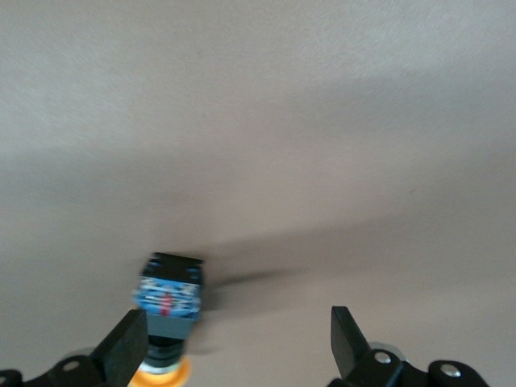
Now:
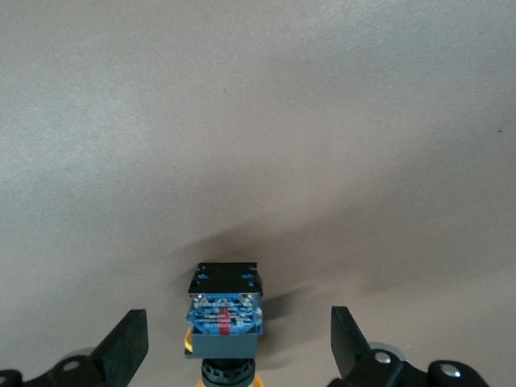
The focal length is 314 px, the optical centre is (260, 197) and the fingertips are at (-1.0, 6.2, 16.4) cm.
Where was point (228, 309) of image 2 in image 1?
[171, 295]
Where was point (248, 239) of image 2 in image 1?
[205, 240]
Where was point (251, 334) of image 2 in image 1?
[187, 319]
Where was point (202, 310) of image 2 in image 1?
[148, 292]
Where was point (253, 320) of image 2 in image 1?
[192, 307]
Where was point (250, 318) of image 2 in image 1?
[189, 305]
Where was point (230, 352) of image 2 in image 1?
[165, 332]
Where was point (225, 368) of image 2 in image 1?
[159, 344]
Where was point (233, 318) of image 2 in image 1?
[174, 302]
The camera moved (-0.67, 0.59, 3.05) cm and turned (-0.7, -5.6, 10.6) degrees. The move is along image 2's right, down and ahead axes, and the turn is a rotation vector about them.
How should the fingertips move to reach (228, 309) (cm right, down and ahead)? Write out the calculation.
Same point in image 1: (171, 295)
Lens distortion: small
Corrected for the turn = (171, 295) rotated by (0.7, 5.6, -10.6) degrees = (222, 300)
Shift in y = 300 - 309 = -9 px, too small to triangulate
Depth by eye ≈ 15.1 cm
Right of the camera = (x - centre x) · depth / focal length = (228 - 260) · 15.1 / 314 = -1.5 cm
Down from the camera = (y - centre y) · depth / focal length = (309 - 197) · 15.1 / 314 = 5.4 cm
From the fingertips = (right, down, depth) - fingertips = (-1.5, 5.4, 15.1) - (-1.0, 6.2, 16.4) = (-0.5, -0.8, -1.3) cm
Between the fingers? yes
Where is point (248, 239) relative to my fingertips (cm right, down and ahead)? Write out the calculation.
Same point in image 1: (205, 240)
Lens distortion: small
Corrected for the turn = (205, 240) rotated by (0.7, 5.6, -10.6) degrees = (244, 242)
Shift in x = 244 - 248 = -4 px, too small to triangulate
Depth by eye ≈ 16.6 cm
Right of the camera = (x - centre x) · depth / focal length = (248 - 260) · 16.6 / 314 = -0.6 cm
Down from the camera = (y - centre y) · depth / focal length = (239 - 197) · 16.6 / 314 = 2.2 cm
From the fingertips = (right, down, depth) - fingertips = (-0.6, 2.2, 16.6) - (-1.0, 6.2, 16.4) = (0.4, -4.0, 0.2) cm
Between the fingers? no
